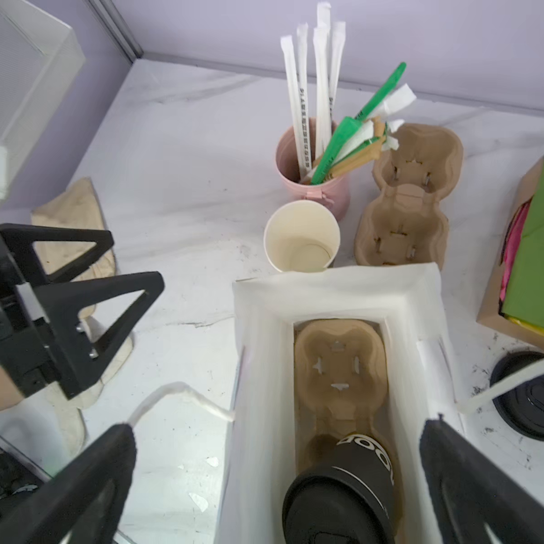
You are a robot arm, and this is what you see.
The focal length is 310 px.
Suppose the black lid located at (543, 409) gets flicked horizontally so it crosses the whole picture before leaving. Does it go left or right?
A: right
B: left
B
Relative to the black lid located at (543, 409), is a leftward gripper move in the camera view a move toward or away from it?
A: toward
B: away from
B
